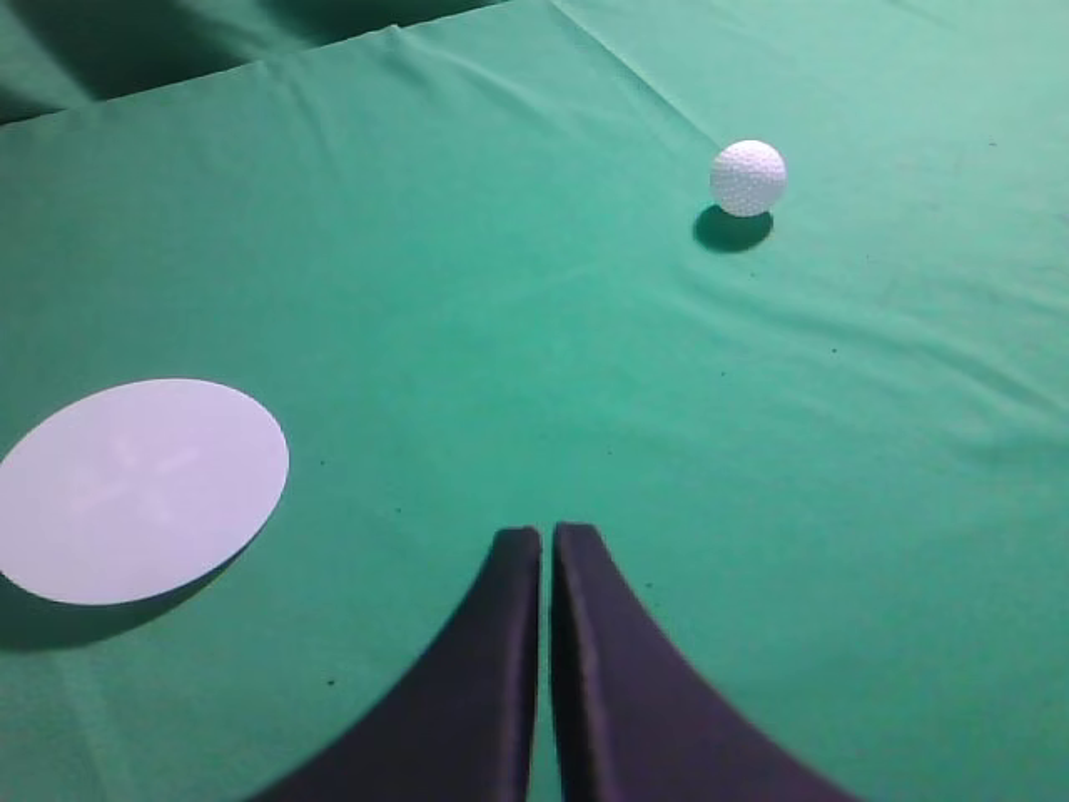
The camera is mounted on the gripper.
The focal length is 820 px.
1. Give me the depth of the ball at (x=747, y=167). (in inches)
17.1
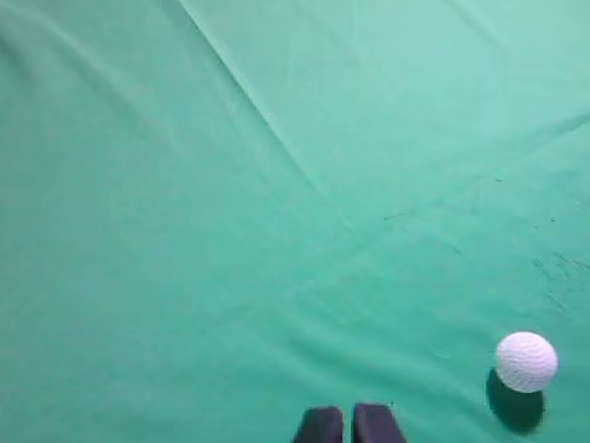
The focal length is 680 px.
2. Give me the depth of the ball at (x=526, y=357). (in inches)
17.7
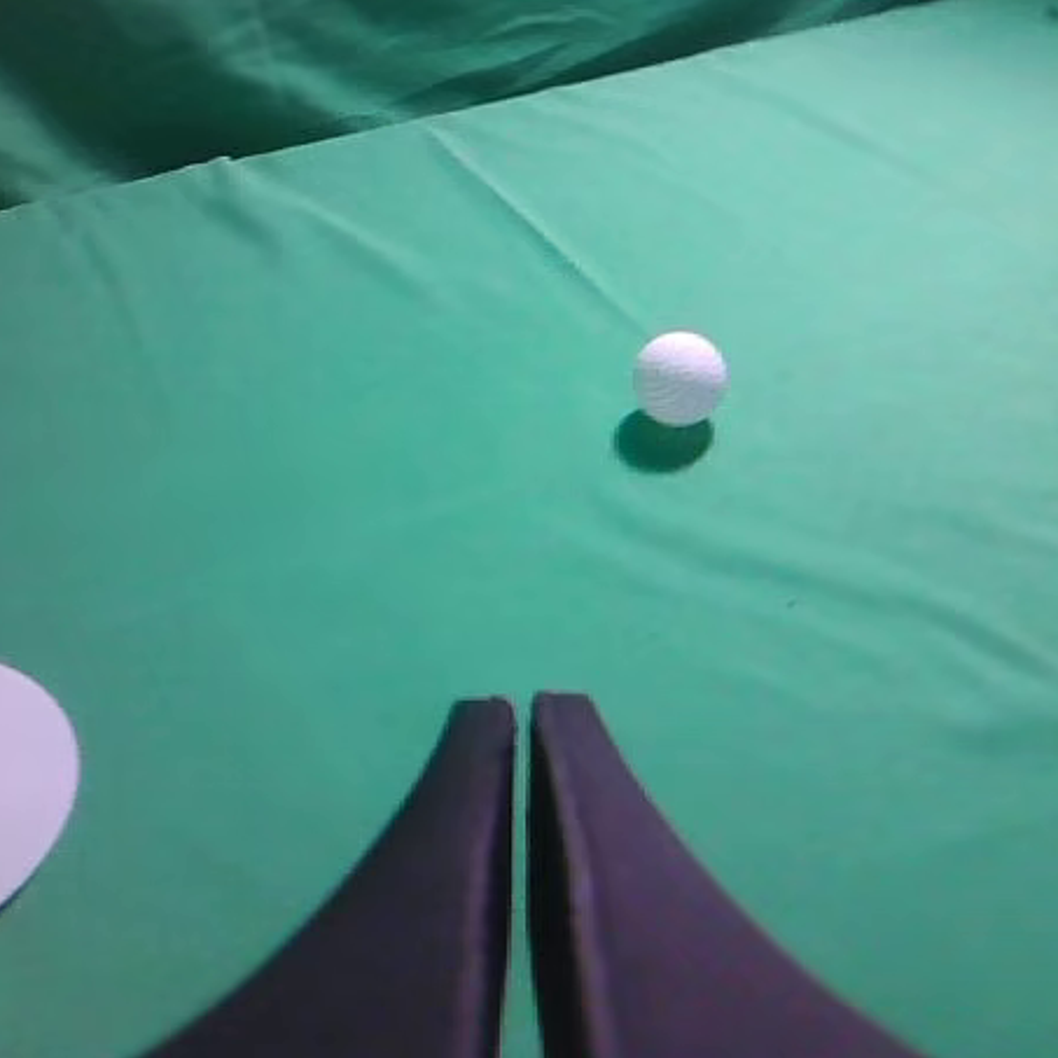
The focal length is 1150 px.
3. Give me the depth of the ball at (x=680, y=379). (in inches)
18.8
